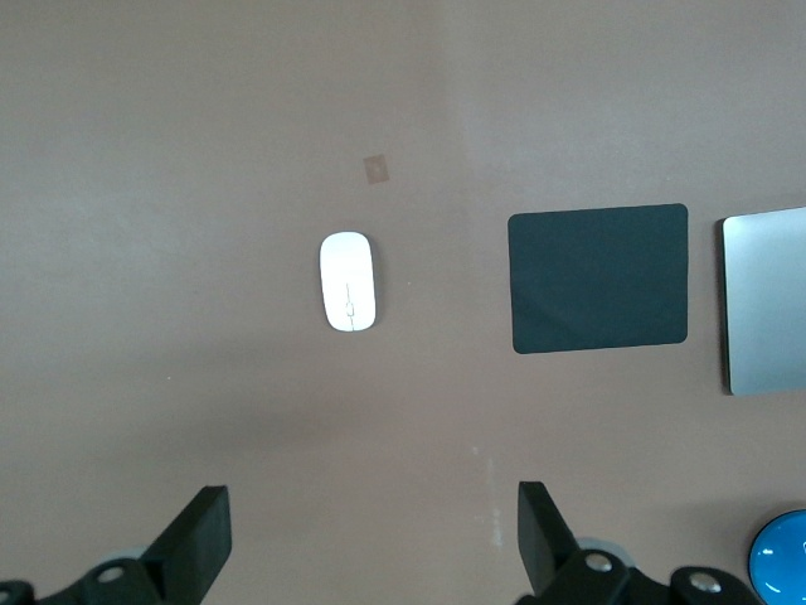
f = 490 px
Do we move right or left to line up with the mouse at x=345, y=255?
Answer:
Left.
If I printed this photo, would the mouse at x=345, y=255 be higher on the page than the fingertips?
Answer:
Yes.
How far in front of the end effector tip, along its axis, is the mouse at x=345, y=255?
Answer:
40.2 centimetres.
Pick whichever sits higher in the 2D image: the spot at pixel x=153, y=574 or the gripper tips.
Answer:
The gripper tips.
